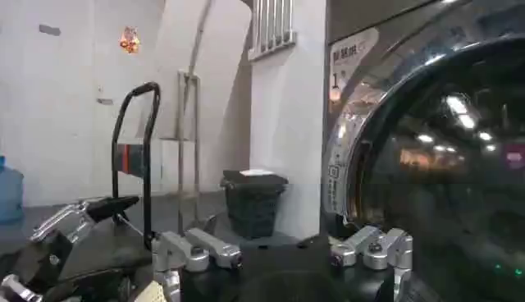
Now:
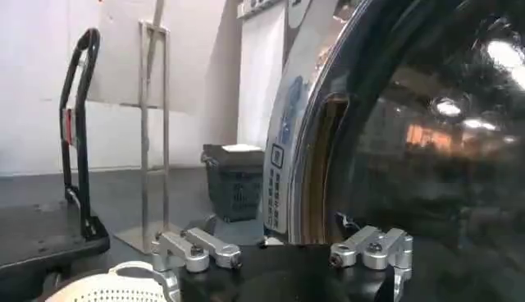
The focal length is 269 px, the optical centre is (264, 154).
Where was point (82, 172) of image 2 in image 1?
[146, 196]
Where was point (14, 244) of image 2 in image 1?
[92, 254]
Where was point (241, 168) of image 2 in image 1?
[259, 190]
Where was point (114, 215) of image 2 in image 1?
hidden
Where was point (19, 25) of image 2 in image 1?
[53, 71]
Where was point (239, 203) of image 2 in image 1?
[257, 220]
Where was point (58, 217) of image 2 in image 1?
[115, 235]
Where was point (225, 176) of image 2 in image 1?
[245, 197]
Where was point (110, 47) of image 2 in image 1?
hidden
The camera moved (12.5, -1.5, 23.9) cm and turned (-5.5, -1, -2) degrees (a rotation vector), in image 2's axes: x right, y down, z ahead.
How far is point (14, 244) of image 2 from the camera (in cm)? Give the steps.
Match in image 1: (92, 254)
Lens distortion: small
With the camera's turn undone = (92, 254) rotated by (5.5, 1, 2) degrees = (101, 219)
Disparity in x = 101 - 14 = 87 px
Pixels from centre = 101 - 264 = -163 px
Depth = (focal length * move right - pixels from centre * move ahead) / disparity = (269 * 12.5 - (-163) * 23.9) / 87 = (3362.5 - (-3895.7)) / 87 = 7258.2 / 87 = 83.4 cm
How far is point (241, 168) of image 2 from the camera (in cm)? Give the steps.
Match in image 1: (259, 190)
Lens distortion: small
With the camera's turn undone = (259, 190) rotated by (5.5, 1, 2) degrees = (263, 164)
Disparity in x = 263 - 241 = 22 px
Pixels from centre = 263 - 264 = -1 px
Depth = (focal length * move right - pixels from centre * move ahead) / disparity = (269 * 12.5 - (-1) * 23.9) / 22 = (3362.5 - (-23.9)) / 22 = 3386.4 / 22 = 153.9 cm
